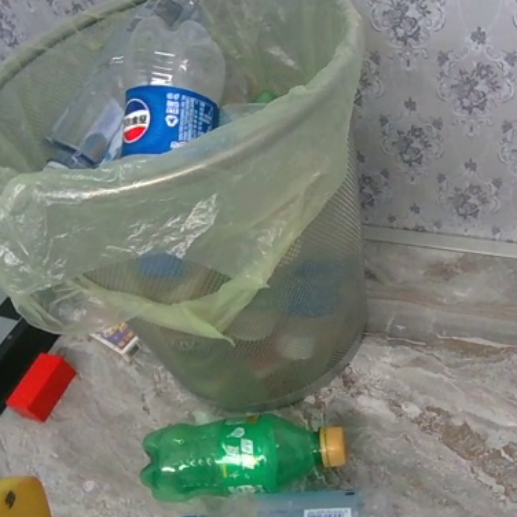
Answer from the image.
**Question:** How much farther forward along the approach axis is the bin at pixel (279,228) than the fingertips (cm)? No need to be exact.
**Answer:** 22

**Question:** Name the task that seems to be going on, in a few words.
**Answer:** Putting plastic bottles in the trash

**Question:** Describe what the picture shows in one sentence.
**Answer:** A mesh trash bin with a pale green plastic liner holds empty plastic bottles, while a green bottle with a yellow-orange cap lies on the marble-patterned floor in front of it, near a patterned wall.

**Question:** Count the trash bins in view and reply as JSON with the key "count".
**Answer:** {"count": 1}

